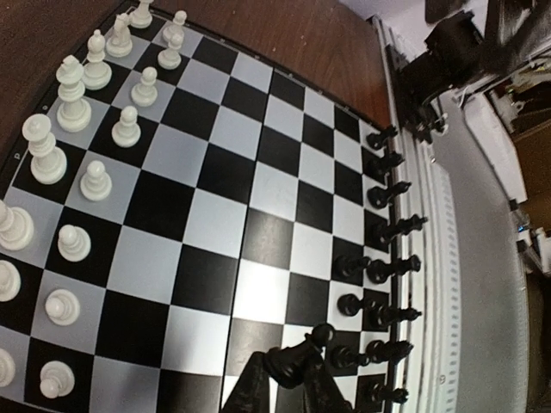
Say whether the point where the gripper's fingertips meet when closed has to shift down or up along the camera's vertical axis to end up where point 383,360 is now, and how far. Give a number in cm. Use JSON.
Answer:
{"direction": "down", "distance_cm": 4.7}

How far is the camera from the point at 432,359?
0.243m

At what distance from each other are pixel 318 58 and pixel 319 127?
0.413ft

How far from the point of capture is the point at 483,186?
0.483 m

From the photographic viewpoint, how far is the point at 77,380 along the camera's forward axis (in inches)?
3.58

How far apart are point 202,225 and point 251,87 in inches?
4.44

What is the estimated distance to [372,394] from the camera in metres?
0.168

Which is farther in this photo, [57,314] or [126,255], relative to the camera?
[126,255]

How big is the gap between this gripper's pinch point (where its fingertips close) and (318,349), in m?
0.016

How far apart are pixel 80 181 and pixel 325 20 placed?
0.376 m

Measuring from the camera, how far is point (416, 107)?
14.72 inches

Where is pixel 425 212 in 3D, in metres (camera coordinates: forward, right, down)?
(0.310, 0.165, -0.003)

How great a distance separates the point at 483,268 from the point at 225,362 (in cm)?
41.2

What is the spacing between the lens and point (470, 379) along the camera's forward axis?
275 millimetres

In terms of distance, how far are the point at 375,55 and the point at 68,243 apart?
1.494ft

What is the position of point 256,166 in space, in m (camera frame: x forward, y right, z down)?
(0.179, -0.017, -0.030)

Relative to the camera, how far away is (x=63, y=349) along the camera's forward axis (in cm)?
9.2

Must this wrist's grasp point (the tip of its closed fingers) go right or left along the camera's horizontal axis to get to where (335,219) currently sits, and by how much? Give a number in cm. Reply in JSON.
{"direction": "right", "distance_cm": 3.5}

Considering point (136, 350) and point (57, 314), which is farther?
point (136, 350)

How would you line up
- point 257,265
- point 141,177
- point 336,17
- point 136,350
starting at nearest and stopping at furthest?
point 136,350, point 141,177, point 257,265, point 336,17

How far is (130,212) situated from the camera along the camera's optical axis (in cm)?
12.9

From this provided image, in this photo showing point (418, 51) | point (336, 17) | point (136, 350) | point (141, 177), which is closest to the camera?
point (136, 350)

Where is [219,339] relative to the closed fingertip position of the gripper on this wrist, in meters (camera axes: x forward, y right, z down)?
(0.041, -0.033, 0.009)

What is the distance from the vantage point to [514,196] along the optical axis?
60.1 centimetres

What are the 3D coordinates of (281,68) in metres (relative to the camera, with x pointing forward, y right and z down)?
(0.224, -0.002, -0.124)

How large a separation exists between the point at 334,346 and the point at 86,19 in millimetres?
299

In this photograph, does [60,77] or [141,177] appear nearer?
[60,77]
